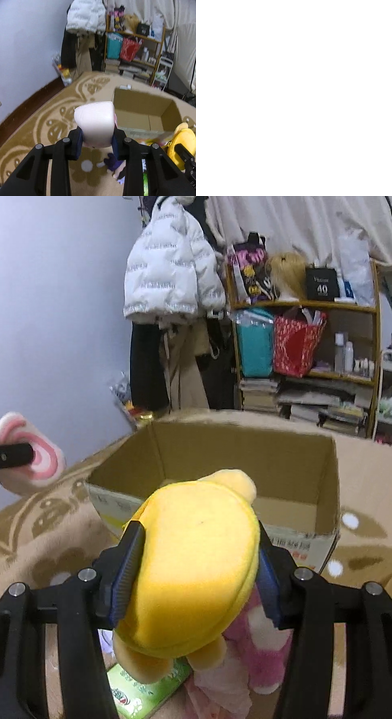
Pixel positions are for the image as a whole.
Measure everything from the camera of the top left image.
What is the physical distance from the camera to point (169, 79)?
1.13 metres

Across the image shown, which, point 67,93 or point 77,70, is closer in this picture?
point 67,93

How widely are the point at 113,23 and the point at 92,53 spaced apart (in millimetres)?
490

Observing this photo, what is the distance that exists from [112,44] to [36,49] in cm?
86.4

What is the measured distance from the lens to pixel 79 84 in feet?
1.74

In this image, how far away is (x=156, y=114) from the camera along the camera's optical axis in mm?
333

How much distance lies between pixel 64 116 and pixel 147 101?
31.8cm

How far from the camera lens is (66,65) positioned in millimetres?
1032

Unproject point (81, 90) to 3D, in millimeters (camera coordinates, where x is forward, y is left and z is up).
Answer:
(477, 85, 38)

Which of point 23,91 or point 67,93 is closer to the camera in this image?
point 67,93

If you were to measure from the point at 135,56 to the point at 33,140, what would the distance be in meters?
1.31

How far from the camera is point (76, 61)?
42.61 inches

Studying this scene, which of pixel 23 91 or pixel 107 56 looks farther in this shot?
pixel 107 56

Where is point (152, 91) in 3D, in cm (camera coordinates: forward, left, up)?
(51.1, -34.3, 4.3)

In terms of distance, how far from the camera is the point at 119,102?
1.080 ft

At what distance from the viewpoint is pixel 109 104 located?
0.335ft

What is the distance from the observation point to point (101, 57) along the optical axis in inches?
45.80
